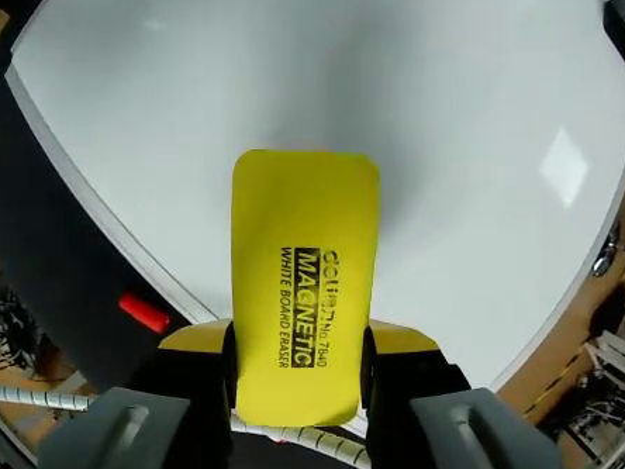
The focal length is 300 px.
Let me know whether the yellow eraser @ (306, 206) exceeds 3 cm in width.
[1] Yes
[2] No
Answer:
1
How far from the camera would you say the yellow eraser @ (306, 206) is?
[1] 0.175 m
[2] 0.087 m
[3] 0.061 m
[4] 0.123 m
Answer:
2
